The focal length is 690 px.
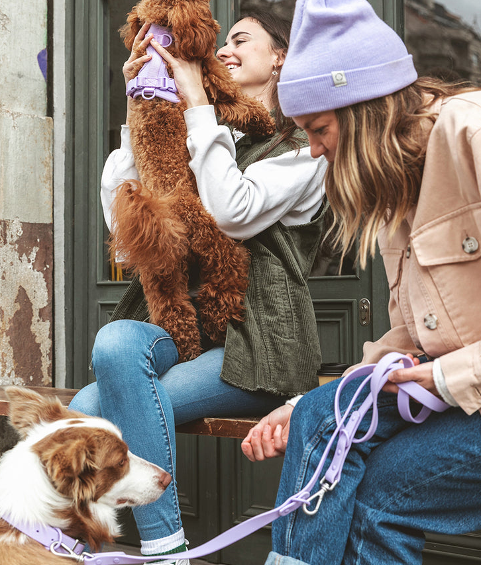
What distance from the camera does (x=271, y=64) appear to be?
8.76 ft

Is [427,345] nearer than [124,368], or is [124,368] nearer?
[427,345]

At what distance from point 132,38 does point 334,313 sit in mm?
1477

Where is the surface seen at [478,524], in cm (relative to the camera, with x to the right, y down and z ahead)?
(57, 58, 164)

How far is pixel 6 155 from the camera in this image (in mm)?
3600

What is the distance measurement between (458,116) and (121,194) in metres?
1.07

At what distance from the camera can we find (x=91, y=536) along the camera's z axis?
1.91m

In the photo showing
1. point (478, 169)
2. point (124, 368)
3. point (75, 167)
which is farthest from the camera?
point (75, 167)

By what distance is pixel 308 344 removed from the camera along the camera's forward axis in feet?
7.77

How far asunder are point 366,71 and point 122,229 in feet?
3.02

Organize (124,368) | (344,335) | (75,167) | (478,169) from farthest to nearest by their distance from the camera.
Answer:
(75,167)
(344,335)
(124,368)
(478,169)

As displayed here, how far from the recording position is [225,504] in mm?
3391

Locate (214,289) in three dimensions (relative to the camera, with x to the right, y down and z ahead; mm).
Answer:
(-89, 24, 2339)

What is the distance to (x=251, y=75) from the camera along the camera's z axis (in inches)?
105

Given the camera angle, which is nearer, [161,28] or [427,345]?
[427,345]

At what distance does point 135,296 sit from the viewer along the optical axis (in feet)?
8.43

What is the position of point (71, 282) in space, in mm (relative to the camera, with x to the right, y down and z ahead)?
(-946, 2, 3839)

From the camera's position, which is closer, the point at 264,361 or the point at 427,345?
the point at 427,345

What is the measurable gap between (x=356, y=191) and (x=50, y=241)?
100 inches

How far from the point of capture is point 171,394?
7.38ft

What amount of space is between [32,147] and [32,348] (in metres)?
1.10

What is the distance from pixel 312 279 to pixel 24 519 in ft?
5.80

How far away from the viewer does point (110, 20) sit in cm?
380
